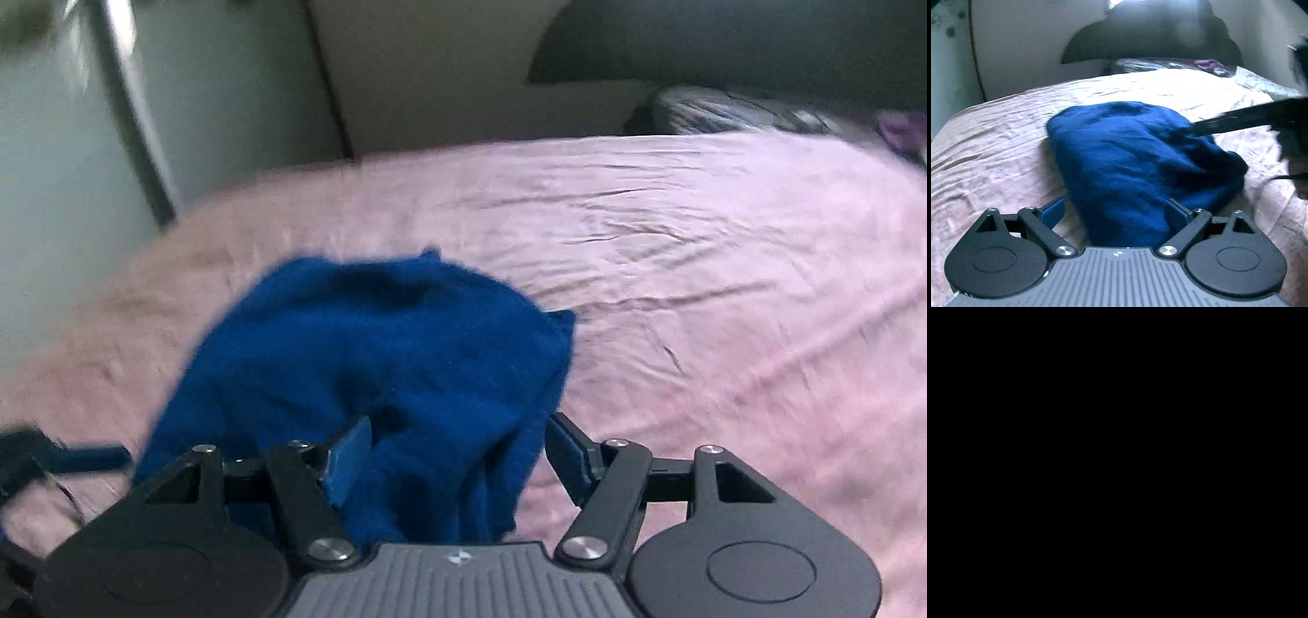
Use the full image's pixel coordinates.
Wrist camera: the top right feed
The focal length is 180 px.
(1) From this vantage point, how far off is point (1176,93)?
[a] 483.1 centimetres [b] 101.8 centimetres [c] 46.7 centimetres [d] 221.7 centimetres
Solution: c
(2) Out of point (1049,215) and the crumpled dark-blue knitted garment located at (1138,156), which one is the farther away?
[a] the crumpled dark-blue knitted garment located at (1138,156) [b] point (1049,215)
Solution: a
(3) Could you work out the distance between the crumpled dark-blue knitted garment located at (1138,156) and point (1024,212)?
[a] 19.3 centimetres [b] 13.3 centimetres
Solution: b
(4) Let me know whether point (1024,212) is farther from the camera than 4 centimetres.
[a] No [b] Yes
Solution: b
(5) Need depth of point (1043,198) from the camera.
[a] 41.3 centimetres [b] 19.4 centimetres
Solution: b
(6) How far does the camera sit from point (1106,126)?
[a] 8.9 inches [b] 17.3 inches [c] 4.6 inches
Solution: a
